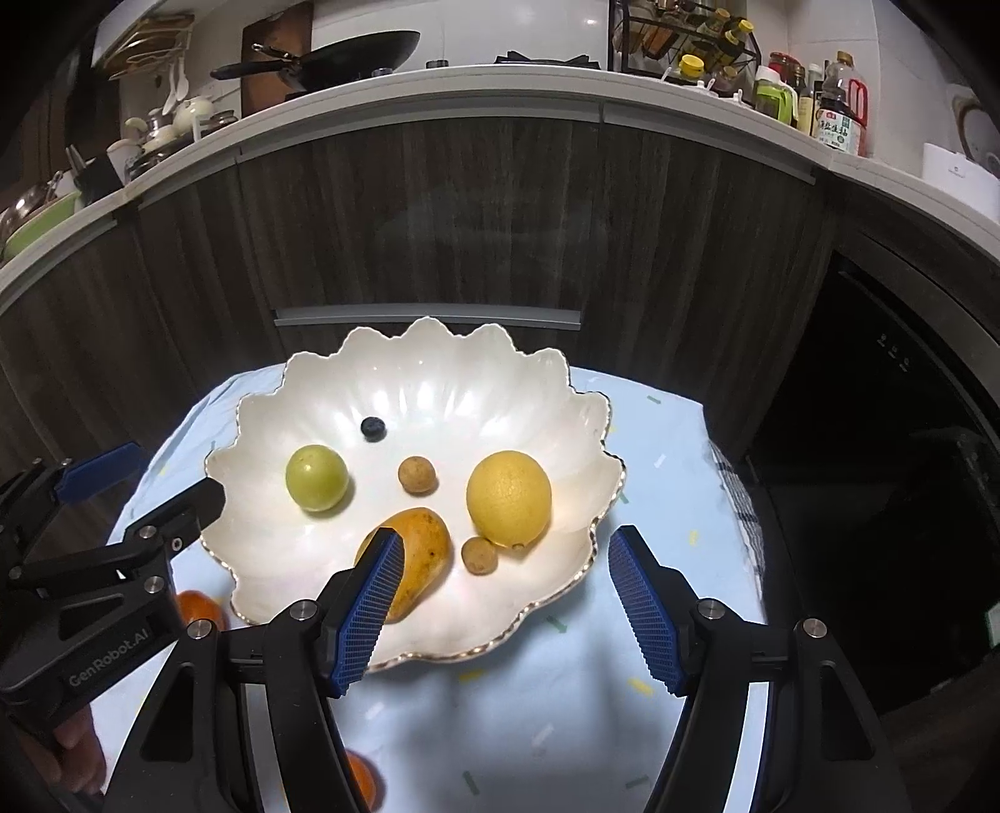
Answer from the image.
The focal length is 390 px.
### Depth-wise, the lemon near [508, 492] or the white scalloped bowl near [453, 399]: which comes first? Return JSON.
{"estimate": "lemon"}

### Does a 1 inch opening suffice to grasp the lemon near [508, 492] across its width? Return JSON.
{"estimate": false}

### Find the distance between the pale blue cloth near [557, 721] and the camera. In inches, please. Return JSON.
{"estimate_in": 6.6}

